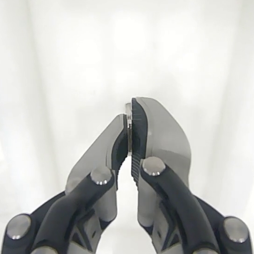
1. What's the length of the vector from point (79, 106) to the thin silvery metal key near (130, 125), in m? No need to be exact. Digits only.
0.05
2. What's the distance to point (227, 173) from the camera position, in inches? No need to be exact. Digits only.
7
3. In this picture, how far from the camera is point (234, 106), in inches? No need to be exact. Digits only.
6
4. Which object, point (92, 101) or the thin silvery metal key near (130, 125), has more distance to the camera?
point (92, 101)
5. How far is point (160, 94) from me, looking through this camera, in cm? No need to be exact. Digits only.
15
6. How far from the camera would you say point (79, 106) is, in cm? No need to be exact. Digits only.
16
